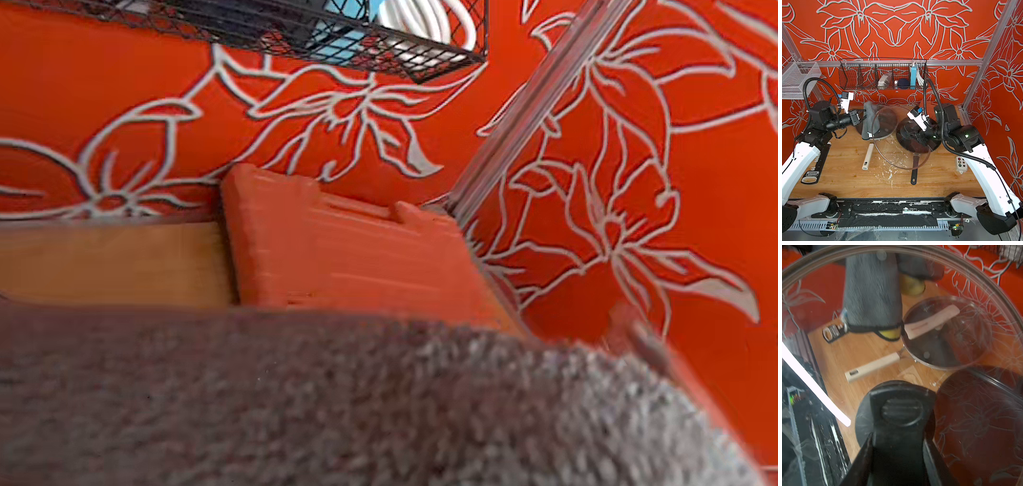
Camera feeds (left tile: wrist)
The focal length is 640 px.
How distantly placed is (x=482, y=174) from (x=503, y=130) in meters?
0.070

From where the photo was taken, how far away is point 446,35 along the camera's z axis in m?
0.467

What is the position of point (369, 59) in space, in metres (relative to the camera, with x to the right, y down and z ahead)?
(-0.007, -0.114, 0.460)

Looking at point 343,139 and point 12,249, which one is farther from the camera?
point 343,139

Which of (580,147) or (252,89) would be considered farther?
(580,147)

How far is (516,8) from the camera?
0.740 m

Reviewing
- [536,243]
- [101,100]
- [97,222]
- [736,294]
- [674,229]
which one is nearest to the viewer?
[101,100]

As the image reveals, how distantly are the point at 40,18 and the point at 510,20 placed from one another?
1.447ft

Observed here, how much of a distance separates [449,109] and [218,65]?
0.292 metres

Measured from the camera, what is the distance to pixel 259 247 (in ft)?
2.060

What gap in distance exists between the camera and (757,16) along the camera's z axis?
0.659m

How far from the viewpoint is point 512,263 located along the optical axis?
3.092 ft

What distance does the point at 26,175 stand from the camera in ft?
1.984

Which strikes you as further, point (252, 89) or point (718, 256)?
point (718, 256)

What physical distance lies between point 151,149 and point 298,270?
154 mm

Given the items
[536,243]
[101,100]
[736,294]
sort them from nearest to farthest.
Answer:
[101,100] → [736,294] → [536,243]

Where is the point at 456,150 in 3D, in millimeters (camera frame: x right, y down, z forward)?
(99, -117, 895)

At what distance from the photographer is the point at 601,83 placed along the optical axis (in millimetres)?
810

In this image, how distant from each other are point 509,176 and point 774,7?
41.0cm

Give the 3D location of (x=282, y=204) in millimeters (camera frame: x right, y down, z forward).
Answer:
(-93, -33, 683)

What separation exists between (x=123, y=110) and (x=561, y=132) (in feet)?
1.671

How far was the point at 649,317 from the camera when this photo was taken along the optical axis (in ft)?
2.558

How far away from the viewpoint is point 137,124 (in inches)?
24.32
